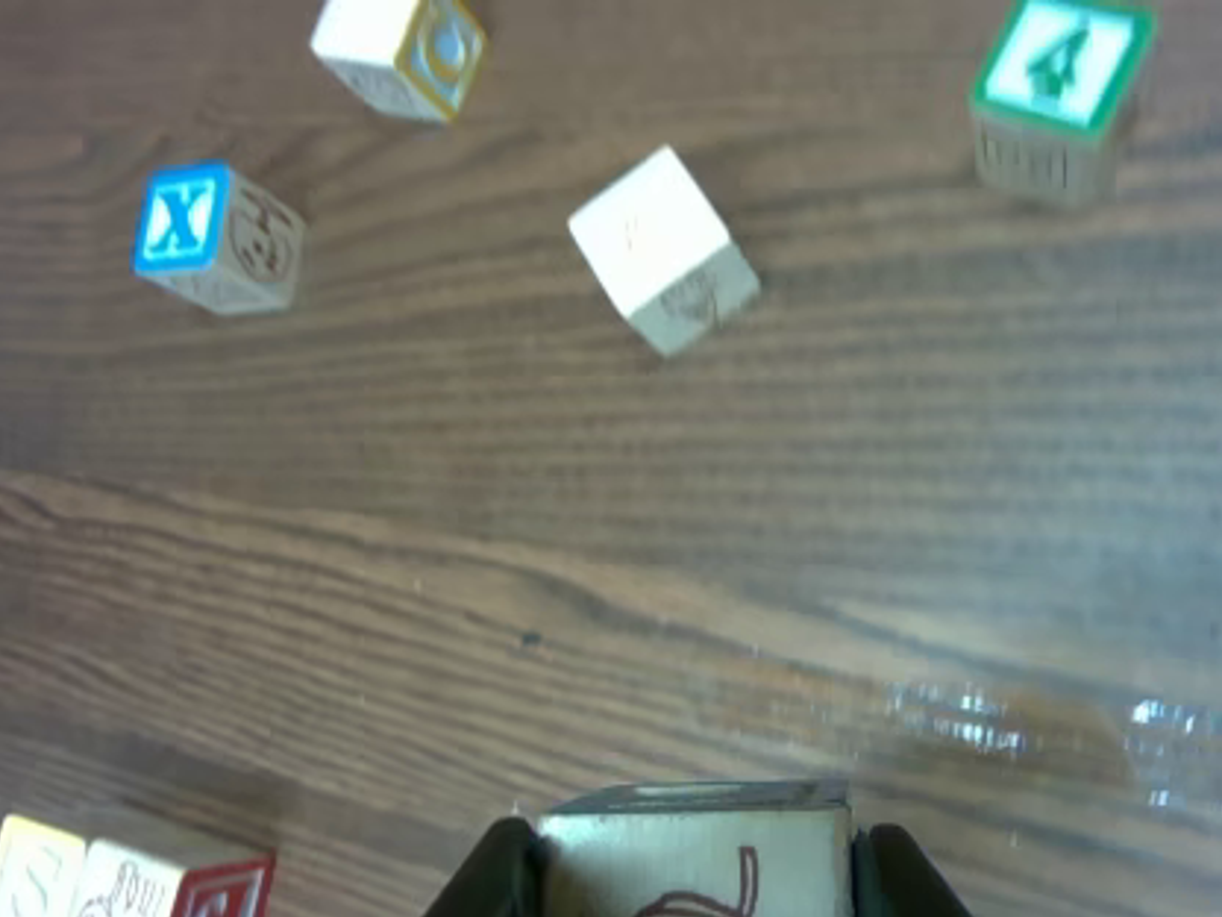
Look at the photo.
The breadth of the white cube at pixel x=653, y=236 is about 1.2 in.
